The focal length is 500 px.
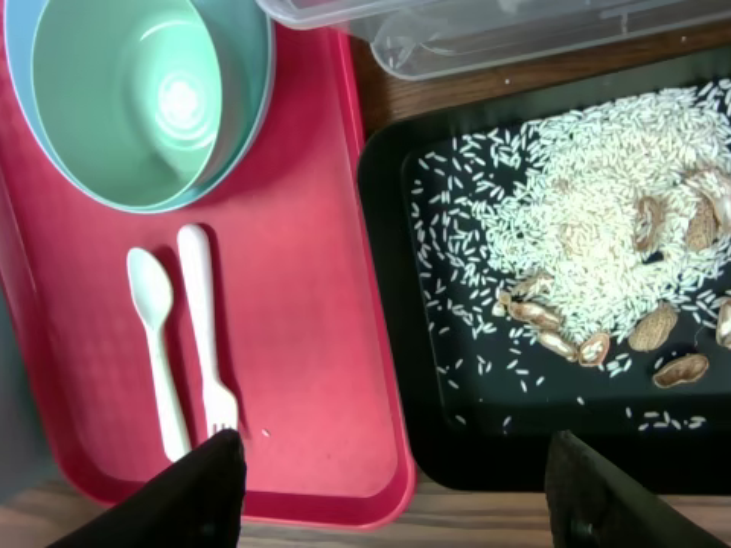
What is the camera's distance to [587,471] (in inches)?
2.91

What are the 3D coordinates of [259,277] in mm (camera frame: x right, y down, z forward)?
(-64, 2, 308)

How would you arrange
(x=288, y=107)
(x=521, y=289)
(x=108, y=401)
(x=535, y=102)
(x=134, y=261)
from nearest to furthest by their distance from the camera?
1. (x=535, y=102)
2. (x=521, y=289)
3. (x=288, y=107)
4. (x=134, y=261)
5. (x=108, y=401)

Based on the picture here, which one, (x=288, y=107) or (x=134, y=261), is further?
(x=134, y=261)

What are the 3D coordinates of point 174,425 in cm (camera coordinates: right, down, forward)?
(-13.3, 10.6, 35.2)

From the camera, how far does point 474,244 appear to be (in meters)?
0.255

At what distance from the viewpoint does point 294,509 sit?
331 millimetres

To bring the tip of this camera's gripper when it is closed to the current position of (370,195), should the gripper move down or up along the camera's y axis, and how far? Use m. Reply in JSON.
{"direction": "up", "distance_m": 0.072}

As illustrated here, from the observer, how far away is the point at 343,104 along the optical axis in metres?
0.259

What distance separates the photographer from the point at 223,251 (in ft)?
1.027

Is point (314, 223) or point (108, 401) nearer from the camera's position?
point (314, 223)

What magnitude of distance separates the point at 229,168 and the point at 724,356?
269 millimetres

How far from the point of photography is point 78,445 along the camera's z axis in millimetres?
404

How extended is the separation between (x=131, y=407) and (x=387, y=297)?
241mm

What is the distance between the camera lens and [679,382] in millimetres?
228

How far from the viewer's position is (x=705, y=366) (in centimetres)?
22.4

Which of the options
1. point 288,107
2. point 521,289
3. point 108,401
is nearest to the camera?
point 521,289

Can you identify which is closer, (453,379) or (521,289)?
(521,289)

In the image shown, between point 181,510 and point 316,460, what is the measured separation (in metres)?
0.268

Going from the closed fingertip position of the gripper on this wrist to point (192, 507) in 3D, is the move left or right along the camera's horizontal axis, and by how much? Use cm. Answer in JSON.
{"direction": "left", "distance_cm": 3.1}

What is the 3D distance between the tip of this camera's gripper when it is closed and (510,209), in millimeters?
178

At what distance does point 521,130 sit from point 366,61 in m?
0.088

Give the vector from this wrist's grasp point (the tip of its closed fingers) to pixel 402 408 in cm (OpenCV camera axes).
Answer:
(1.4, 3.3, 15.3)

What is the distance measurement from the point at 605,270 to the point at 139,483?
0.369 meters

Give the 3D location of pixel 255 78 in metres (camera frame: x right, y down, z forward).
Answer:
(-0.057, -0.103, 0.262)

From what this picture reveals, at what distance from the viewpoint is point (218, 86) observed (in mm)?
234

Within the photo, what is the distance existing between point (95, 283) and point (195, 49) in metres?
0.181
